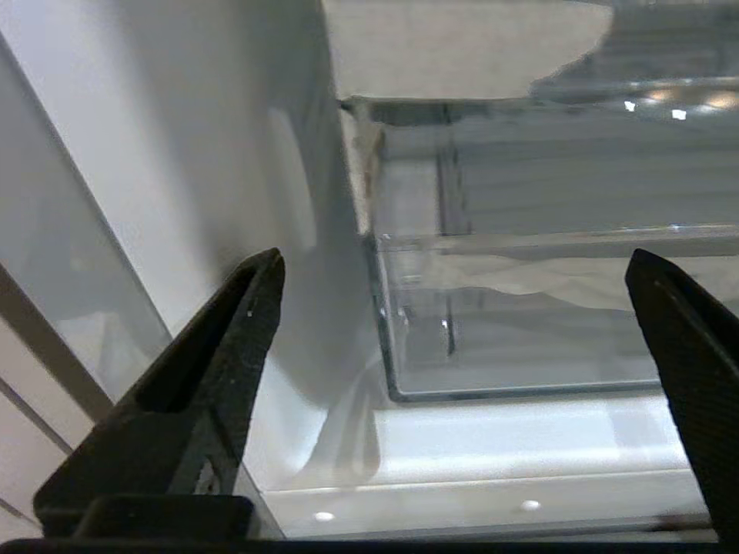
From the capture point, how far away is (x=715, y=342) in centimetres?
8.3

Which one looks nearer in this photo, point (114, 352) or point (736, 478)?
point (736, 478)

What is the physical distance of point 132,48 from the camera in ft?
0.278

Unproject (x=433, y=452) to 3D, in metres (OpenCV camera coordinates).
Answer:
(0.023, 0.064, 0.177)

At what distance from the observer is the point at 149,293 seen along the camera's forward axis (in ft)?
0.371

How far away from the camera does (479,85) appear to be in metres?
0.102

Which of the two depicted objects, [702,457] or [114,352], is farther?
[114,352]

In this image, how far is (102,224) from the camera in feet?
0.329

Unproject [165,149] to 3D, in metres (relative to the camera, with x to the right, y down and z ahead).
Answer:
(-0.038, -0.024, 0.096)

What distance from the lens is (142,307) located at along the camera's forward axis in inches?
4.58

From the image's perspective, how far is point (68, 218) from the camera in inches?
3.88

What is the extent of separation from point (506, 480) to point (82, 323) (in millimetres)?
142

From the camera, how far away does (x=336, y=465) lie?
0.176 meters

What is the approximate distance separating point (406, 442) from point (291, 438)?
42mm

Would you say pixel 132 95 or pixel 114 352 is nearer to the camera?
pixel 132 95

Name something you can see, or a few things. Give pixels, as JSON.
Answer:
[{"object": "clear fridge drawer", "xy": [614, 308]}]

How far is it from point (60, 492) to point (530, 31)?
10.8 centimetres

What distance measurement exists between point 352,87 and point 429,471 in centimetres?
13.3
